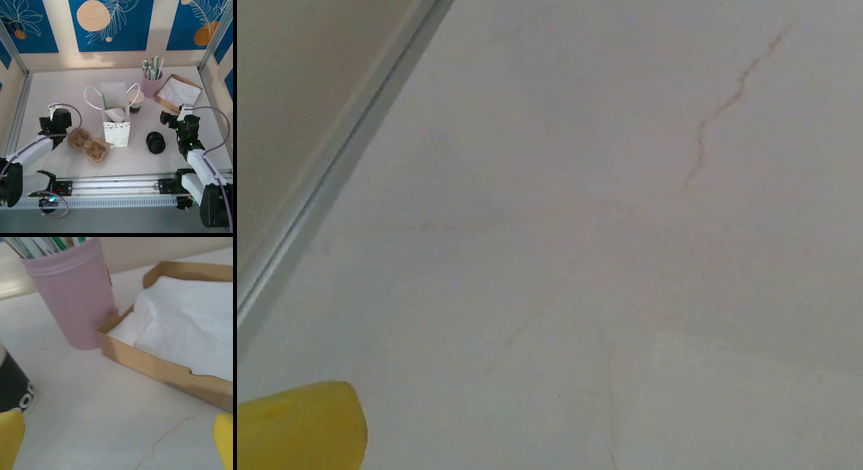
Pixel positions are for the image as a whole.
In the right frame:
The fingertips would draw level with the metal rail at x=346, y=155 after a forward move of 24 centimetres.
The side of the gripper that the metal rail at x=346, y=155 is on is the left.
